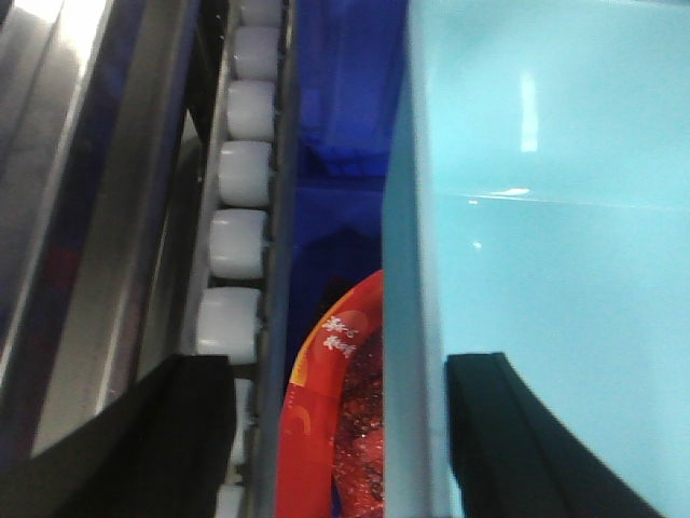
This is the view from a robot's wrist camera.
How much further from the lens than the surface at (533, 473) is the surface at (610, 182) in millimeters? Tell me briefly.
Roughly 170 mm farther from the camera.

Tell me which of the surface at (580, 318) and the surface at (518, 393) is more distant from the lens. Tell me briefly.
The surface at (580, 318), by depth.

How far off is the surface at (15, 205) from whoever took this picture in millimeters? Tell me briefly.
About 223 mm.

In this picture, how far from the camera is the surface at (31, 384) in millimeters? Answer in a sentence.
The depth is 210 mm.

